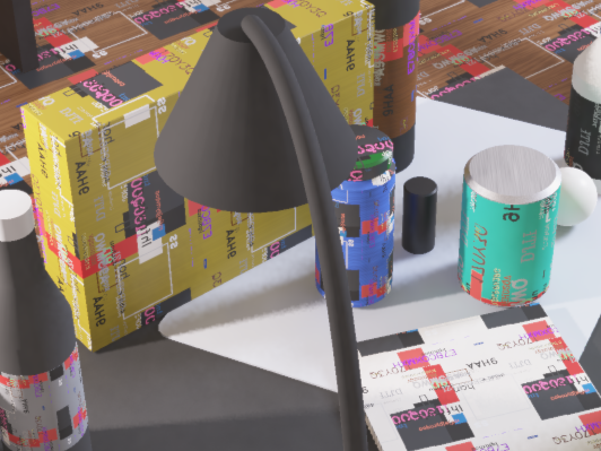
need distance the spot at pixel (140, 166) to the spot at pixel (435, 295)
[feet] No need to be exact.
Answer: about 1 foot
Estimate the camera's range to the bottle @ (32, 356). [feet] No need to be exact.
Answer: about 3 feet
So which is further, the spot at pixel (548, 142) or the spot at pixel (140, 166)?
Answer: the spot at pixel (548, 142)
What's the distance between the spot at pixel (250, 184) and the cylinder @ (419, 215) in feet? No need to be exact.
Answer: about 1 foot
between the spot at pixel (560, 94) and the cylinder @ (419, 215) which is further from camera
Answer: the spot at pixel (560, 94)
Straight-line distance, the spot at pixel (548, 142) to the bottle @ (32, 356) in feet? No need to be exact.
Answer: about 2 feet
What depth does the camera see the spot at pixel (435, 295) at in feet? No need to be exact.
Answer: about 4 feet
